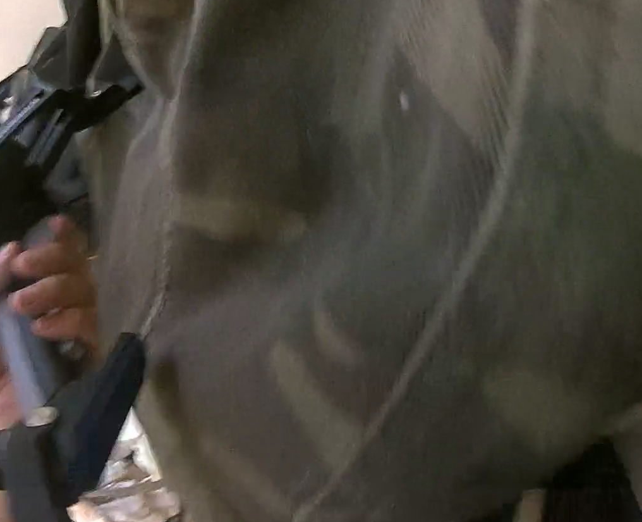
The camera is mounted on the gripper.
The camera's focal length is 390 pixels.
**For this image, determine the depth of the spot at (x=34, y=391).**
123 millimeters

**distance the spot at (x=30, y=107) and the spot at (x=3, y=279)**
94 millimeters

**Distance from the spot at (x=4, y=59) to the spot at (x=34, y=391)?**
1605 millimeters

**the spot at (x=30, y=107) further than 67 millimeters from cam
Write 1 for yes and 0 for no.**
1

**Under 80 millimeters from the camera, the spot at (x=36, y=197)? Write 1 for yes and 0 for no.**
0

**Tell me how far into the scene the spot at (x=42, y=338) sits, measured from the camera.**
136 millimeters

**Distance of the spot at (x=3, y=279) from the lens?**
135 millimeters

